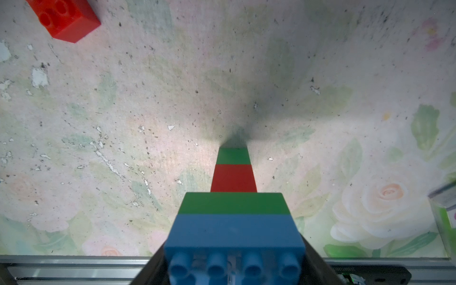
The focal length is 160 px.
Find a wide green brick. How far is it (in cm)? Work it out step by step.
Position in the image: (200, 202)
Endpoints: (181, 203), (286, 203)
Span in the image = 286 - 181 = 105 px
Real span ≈ 5.4 cm
Depth = focal length × real span / span in the image = 160 × 5.4 / 105 = 8.2 cm
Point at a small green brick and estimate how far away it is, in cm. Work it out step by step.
Position in the image: (230, 155)
Endpoints: (217, 156), (249, 156)
Span in the image = 249 - 217 = 32 px
Real span ≈ 3.1 cm
Depth = focal length × real span / span in the image = 160 × 3.1 / 32 = 15.5 cm
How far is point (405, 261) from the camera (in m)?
0.234
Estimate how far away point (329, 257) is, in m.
0.233
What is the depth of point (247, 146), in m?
0.176
